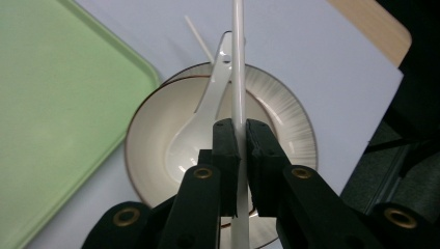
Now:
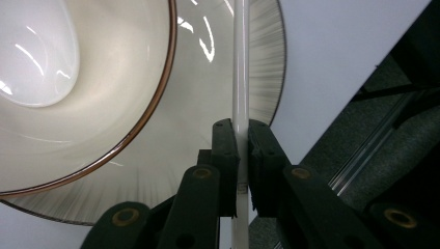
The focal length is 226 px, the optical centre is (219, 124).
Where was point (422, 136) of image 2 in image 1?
[431, 183]
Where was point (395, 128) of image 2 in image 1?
[402, 176]
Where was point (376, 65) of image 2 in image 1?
[369, 142]
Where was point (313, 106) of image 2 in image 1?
[335, 172]
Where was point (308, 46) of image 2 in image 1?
[325, 134]
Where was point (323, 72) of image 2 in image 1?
[337, 149]
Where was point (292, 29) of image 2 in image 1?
[314, 126]
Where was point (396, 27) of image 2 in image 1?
[376, 117]
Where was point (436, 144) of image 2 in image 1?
out of view
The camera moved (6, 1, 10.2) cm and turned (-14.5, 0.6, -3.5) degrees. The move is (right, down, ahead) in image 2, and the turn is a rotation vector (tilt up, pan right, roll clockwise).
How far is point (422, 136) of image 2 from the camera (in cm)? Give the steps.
Same point in image 1: (431, 183)
Lens distortion: small
With the camera's turn undone = (431, 183) rotated by (14.5, -0.6, 3.5) degrees = (416, 136)
Parallax in x = 416 − 422 = -6 px, too small to triangulate
Estimated depth ≈ 94.3 cm
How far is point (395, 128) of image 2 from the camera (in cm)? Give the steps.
Same point in image 1: (402, 176)
Lens distortion: small
With the camera's turn undone = (402, 176) rotated by (14.5, -0.6, 3.5) degrees = (391, 128)
Parallax in x = 391 − 395 = -4 px, too small to triangulate
Estimated depth ≈ 91.3 cm
